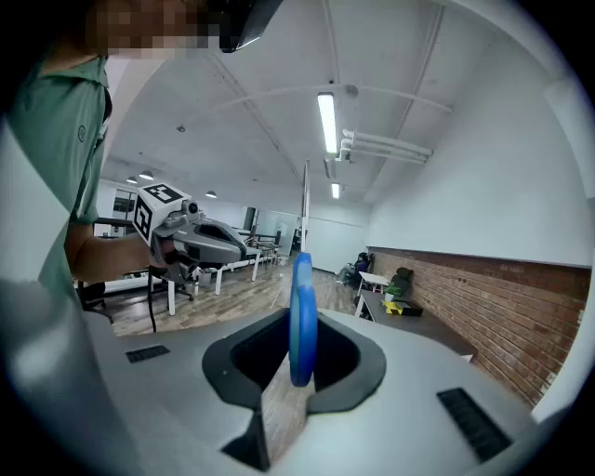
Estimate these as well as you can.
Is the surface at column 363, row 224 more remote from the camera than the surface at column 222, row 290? yes
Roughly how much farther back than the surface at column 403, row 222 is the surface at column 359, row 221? 2.96 metres
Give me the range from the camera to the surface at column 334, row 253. 5.32 metres
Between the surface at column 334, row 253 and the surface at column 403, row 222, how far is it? 3.33 metres
